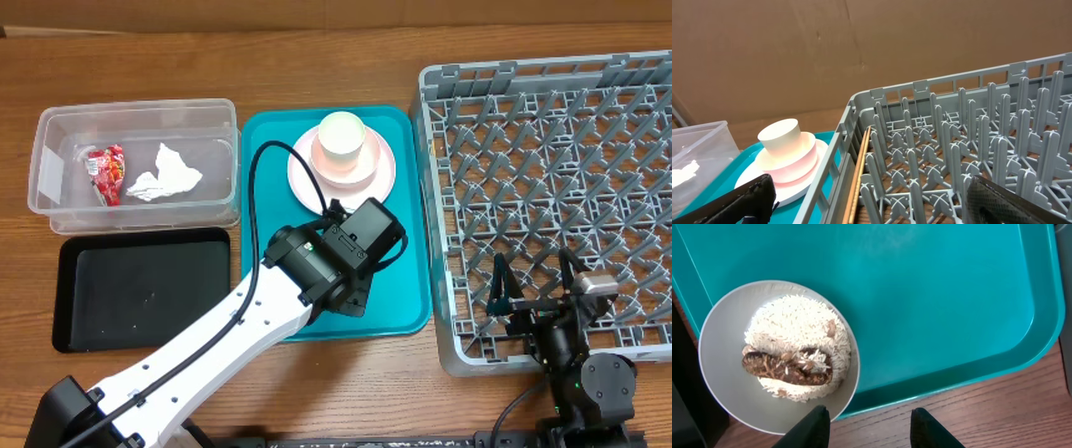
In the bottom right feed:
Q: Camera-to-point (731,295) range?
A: 16.3 centimeters
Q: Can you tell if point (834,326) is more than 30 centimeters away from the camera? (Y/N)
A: N
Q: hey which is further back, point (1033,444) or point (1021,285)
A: point (1033,444)
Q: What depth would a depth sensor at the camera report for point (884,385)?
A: 22.1 centimeters
